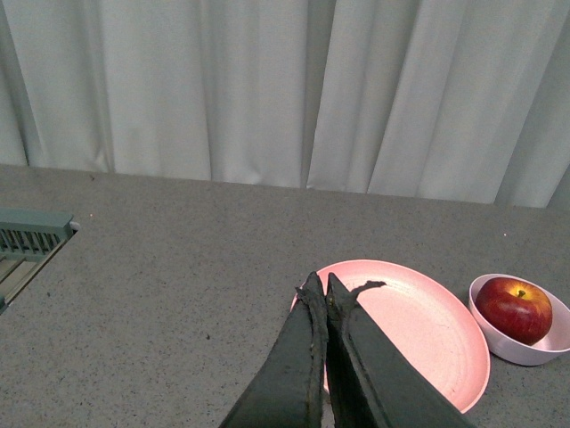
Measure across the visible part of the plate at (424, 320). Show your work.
Physical span ~ 21.2 cm
Edge pixels: (352, 260), (487, 380)
Span in pixels = sqrt((487 - 352)**2 + (380 - 260)**2) = 181 px
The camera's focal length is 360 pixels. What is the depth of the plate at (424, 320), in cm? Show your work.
Depth = focal length * physical span / span in pixels = 360 * 21.2 / 181 = 42.2 cm
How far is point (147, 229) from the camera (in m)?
0.603
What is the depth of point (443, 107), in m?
0.644
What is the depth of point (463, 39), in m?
0.582
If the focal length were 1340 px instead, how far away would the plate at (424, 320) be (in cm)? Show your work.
Depth = focal length * physical span / span in pixels = 1340 * 21.2 / 181 = 157.0 cm
